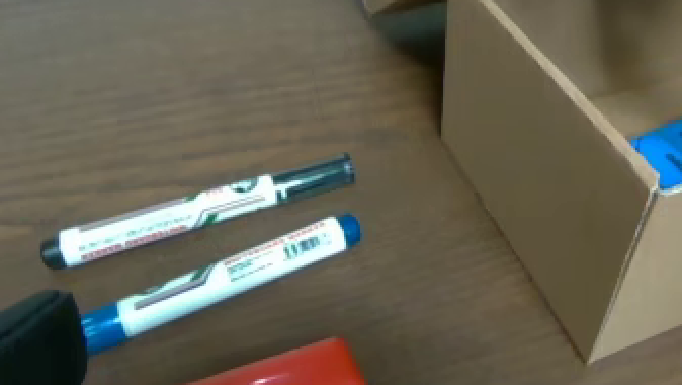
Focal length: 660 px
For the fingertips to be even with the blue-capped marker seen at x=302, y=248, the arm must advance 149 millimetres.
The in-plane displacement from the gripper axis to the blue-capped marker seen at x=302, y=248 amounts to 32 millimetres left and 106 millimetres down.
